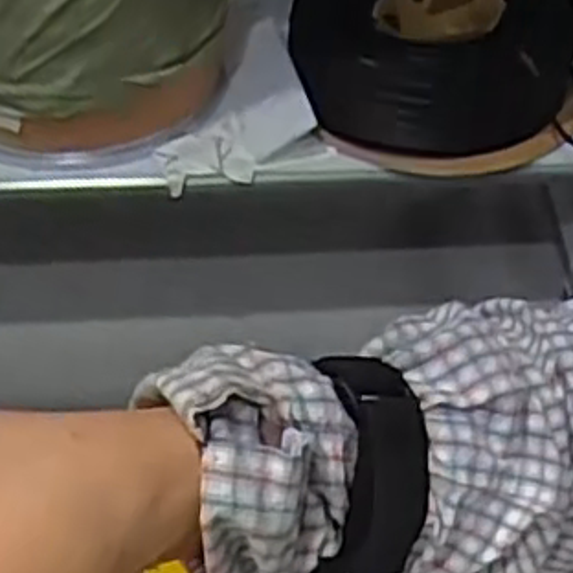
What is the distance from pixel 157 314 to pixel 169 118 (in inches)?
17.80

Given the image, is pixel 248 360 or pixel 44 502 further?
pixel 248 360

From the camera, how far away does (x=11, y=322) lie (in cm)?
191.1

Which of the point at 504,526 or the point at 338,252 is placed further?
the point at 338,252

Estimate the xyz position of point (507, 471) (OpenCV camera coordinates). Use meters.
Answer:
(0.068, 0.057, 0.325)

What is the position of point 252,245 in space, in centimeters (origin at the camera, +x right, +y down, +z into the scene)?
(-5.4, -6.6, 180.8)

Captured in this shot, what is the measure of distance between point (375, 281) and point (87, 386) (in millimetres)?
546

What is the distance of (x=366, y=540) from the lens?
0.294m

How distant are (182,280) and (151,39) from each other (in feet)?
1.613

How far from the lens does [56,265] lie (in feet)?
6.108

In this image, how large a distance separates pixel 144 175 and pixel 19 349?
0.471 metres

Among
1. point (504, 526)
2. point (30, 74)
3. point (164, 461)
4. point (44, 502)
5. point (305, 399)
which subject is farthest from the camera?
point (30, 74)

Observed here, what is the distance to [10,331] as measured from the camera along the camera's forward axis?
1845 mm

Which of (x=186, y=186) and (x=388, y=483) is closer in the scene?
(x=388, y=483)

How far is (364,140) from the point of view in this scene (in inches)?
63.63

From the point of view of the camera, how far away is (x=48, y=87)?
56.77 inches

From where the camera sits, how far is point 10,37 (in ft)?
4.619

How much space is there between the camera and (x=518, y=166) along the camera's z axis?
1.543 metres

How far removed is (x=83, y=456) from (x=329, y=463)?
7.0 cm

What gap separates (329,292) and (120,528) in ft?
5.626

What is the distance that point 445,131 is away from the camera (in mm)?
1649

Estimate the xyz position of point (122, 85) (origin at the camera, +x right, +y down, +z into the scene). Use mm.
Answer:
(-219, -268, 1511)

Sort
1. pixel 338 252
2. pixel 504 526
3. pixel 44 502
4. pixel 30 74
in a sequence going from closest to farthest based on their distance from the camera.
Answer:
pixel 44 502
pixel 504 526
pixel 30 74
pixel 338 252
